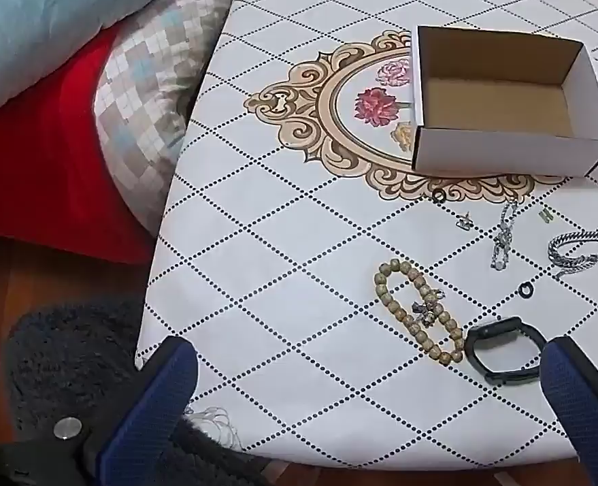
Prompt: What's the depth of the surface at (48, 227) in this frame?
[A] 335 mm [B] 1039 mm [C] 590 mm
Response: C

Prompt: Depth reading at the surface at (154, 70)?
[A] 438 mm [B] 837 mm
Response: A

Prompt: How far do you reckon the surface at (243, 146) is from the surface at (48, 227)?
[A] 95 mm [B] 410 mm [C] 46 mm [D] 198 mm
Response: B

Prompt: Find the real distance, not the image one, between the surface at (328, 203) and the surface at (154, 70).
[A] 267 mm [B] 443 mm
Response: A

